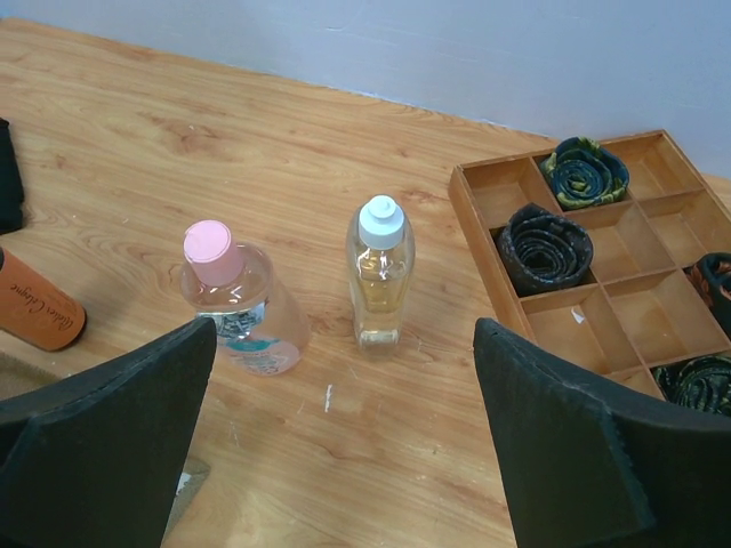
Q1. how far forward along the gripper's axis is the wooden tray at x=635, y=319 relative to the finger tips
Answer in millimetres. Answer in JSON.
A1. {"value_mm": 173}

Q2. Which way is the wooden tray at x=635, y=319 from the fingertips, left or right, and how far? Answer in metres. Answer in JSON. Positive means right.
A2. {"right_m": 0.286}

